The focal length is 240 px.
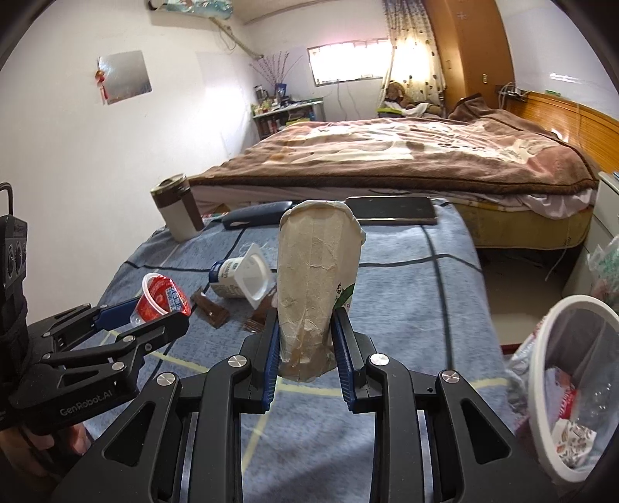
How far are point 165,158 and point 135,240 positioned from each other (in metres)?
0.61

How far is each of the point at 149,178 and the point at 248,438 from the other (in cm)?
159.4

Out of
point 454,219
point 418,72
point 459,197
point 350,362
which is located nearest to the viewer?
point 350,362

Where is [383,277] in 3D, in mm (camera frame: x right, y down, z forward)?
(94, 24, 269)

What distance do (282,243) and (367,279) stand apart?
7.24 inches

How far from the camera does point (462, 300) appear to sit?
0.676ft

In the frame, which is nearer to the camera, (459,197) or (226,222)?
(226,222)

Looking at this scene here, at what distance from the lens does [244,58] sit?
77.61 inches

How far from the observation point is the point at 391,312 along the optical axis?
0.23 meters

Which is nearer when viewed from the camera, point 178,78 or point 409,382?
point 409,382

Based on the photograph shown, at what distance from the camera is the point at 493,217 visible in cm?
56.0

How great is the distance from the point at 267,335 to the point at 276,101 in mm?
2866

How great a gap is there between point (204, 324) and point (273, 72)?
3.02 metres

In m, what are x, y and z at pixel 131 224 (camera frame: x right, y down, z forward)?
(-1.037, -0.192, 1.160)

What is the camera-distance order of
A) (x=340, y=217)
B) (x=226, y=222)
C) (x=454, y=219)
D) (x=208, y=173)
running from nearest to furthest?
(x=340, y=217)
(x=454, y=219)
(x=226, y=222)
(x=208, y=173)

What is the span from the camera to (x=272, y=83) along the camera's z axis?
231.4 cm

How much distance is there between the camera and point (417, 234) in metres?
0.31

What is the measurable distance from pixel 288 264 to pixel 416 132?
142.3 cm

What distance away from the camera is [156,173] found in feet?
4.27

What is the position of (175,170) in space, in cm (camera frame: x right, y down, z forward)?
(-91.4, -61.2, 144.8)

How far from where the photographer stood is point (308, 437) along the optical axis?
148 millimetres

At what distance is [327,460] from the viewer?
5.00 inches

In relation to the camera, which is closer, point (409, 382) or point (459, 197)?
point (409, 382)
